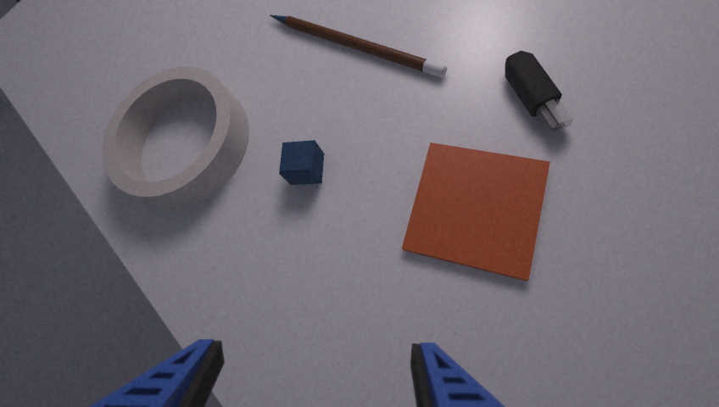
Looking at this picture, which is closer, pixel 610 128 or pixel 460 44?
pixel 610 128

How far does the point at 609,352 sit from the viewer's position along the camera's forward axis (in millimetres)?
177

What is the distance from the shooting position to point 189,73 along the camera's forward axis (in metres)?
0.26

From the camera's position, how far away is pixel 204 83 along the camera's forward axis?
25.6 centimetres

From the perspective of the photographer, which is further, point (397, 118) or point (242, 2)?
point (242, 2)

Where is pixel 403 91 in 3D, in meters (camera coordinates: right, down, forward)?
(0.028, -0.072, 0.247)

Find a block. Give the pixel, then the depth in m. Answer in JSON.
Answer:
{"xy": [302, 163], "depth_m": 0.223}

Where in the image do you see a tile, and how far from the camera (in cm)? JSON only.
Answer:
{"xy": [478, 209], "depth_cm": 20.7}

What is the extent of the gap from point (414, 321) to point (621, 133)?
15.0cm

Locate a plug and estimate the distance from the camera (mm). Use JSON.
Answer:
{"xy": [537, 91], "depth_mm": 210}

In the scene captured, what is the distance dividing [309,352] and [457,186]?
12.2cm

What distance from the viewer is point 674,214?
0.619ft

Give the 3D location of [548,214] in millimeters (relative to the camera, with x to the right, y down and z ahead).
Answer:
(99, 6, 203)

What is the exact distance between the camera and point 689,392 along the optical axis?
166 mm

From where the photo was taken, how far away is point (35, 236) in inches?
57.59

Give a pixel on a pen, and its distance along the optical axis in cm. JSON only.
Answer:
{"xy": [365, 46], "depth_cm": 25.7}

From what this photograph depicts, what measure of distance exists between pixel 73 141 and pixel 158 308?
16.5cm

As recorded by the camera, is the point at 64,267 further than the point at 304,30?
Yes

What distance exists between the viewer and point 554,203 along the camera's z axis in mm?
204

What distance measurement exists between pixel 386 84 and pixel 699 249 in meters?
0.19

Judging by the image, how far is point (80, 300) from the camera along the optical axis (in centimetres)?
132.3
